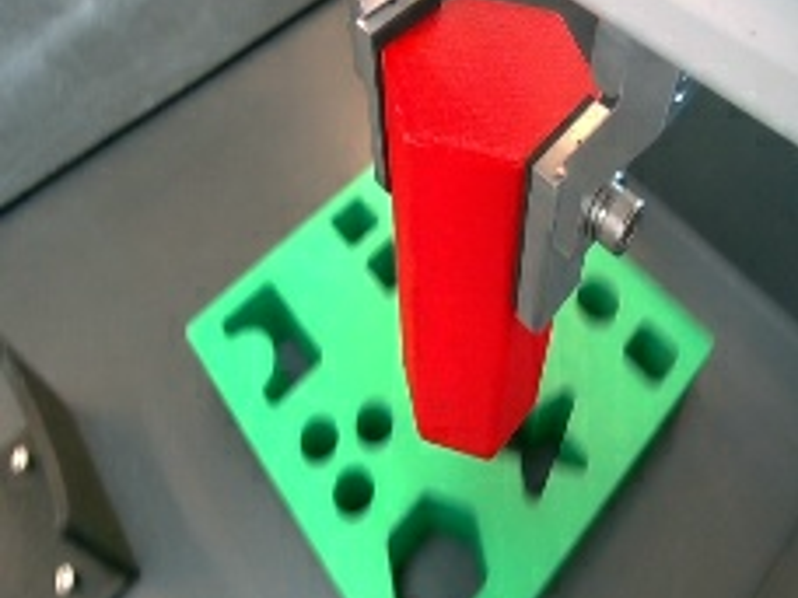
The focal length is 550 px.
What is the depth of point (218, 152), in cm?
47.0
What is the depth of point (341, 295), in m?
0.34
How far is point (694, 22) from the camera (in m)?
0.07
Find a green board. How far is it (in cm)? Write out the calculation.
Position in the image: (614, 403)
Edges: (230, 287), (578, 535)
Apparent span = sqrt((578 - 230)**2 + (535 - 287)**2) = 427 px
Actual span ~ 23.7 cm
Distance from the camera = focal length * actual span / apparent span = 550 * 23.7 / 427 = 30.5 cm
